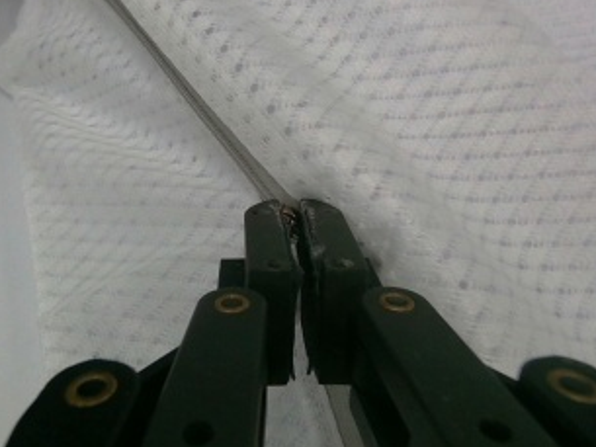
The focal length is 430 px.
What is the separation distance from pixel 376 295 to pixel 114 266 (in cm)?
9.1

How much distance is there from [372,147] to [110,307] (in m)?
0.089

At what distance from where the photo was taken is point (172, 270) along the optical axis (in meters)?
0.125

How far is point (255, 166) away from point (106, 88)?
0.081m

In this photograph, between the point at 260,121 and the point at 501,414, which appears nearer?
the point at 501,414

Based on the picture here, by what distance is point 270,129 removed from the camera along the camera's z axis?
12.1 centimetres

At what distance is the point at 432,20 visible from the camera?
6.06 inches

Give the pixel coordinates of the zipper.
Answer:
(290, 205)

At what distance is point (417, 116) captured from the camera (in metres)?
0.148

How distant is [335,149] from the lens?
0.112m

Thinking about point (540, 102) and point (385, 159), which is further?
point (540, 102)

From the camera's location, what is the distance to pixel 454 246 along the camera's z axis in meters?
0.105

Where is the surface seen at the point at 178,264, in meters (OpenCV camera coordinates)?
(-0.036, 0.012, 0.126)

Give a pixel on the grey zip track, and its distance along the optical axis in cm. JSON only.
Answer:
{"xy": [184, 94], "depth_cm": 14.4}

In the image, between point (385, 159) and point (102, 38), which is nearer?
point (385, 159)

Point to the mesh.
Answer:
[475,137]

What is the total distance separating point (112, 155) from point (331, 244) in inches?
4.18

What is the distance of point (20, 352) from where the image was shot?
134 mm

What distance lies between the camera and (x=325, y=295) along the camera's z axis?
7.7 cm

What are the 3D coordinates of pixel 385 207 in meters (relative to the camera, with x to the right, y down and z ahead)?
(0.021, -0.004, 0.106)
